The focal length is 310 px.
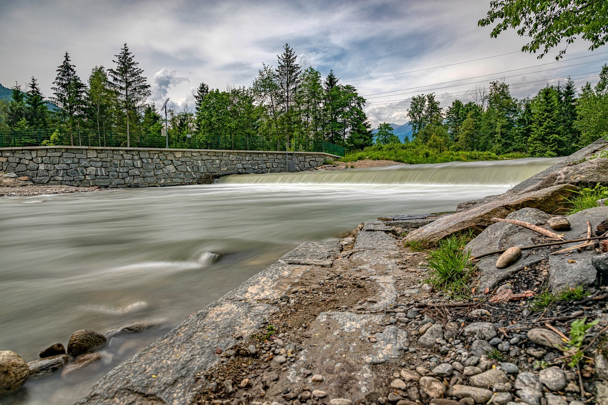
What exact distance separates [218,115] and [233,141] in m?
8.82

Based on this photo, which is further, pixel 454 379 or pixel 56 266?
pixel 56 266

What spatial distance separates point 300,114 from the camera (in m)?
36.1

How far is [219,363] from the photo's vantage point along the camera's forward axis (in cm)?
148

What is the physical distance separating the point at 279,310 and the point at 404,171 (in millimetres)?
14196

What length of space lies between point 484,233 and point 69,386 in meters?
3.01

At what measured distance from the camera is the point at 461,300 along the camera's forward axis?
73.1 inches

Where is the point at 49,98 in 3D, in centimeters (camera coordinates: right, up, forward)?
(-2859, 1172, 3497)

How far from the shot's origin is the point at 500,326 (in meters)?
1.46

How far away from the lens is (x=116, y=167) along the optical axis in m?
20.3

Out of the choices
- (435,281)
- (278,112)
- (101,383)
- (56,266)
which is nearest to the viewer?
(101,383)

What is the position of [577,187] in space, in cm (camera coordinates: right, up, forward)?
(282, 15, 322)

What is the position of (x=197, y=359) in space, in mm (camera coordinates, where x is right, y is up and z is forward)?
(-523, -768, 1527)

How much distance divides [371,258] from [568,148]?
53.4 metres

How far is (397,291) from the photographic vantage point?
7.13 feet

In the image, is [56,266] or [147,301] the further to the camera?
[56,266]

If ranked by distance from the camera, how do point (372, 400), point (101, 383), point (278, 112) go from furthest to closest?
point (278, 112) > point (101, 383) > point (372, 400)

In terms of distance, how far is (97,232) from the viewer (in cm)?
621

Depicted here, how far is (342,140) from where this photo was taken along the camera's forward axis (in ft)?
148

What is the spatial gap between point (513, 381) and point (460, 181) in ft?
43.2

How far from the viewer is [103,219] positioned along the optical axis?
800 cm

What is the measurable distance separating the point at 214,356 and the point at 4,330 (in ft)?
6.66

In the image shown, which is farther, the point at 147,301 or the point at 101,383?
the point at 147,301
